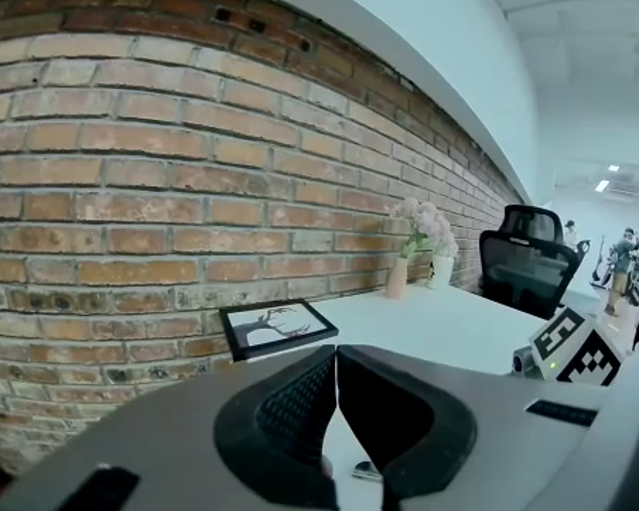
Operator: Compare the depth of pixel column 215, row 117 and pixel column 364, row 61; which is closer to the camera? Tell me briefly.
Robot: It's pixel column 215, row 117.
Operator: Depth of pixel column 474, row 325 from the viewer? A rough figure will do. Tell me briefly.
Robot: 469 millimeters.
Operator: Compute the depth of pixel column 270, row 318 in camera coordinates. A rough figure will do. Tell me briefly.
Robot: 421 millimeters.
Operator: Which one is deeper in the image, pixel column 313, row 182 or pixel column 248, row 123? Tell me briefly.
Robot: The farther one is pixel column 313, row 182.
Operator: how far away is pixel column 211, row 268 from the camera in this shot
A rough figure will do. Tell me briefly.
Robot: The depth is 398 millimeters.
